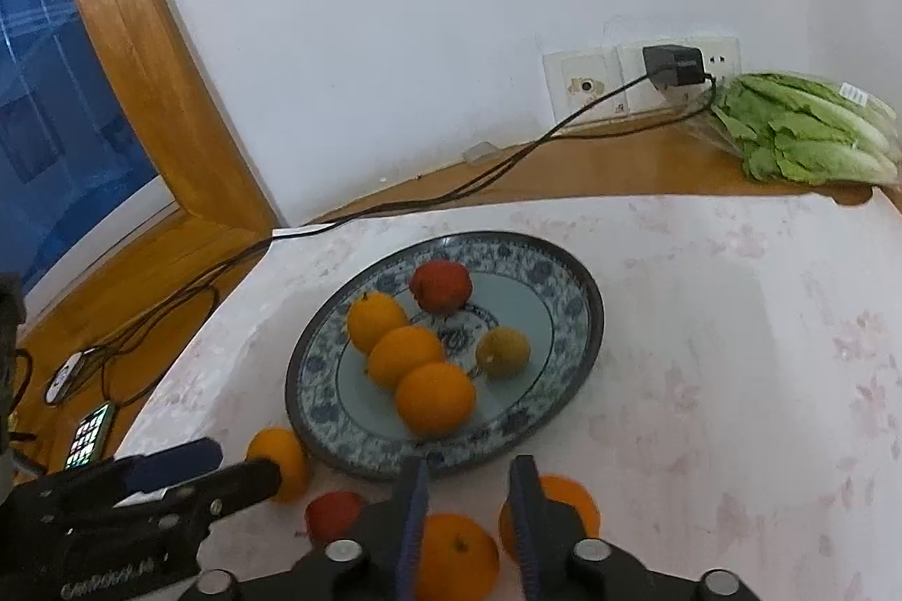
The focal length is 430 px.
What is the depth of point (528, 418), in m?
0.18
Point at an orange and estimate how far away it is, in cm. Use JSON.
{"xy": [460, 565], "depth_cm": 12.8}
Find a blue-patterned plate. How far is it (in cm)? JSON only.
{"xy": [530, 287], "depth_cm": 24.3}
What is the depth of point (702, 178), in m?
0.30
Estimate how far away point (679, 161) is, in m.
0.32
